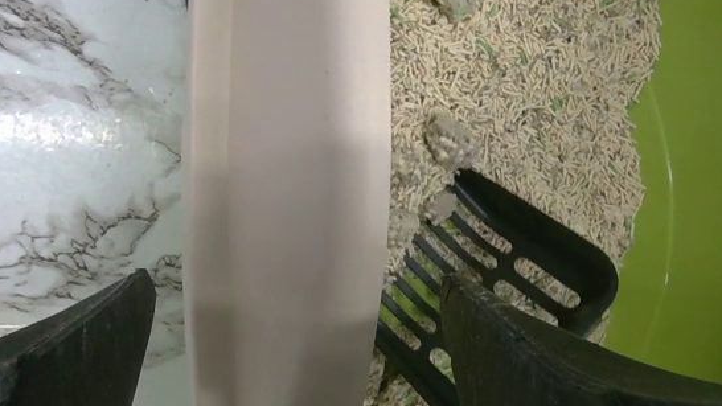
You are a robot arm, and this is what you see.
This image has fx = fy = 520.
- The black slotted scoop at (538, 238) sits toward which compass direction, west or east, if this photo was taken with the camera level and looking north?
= east
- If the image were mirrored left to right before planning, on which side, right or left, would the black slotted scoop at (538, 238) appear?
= left
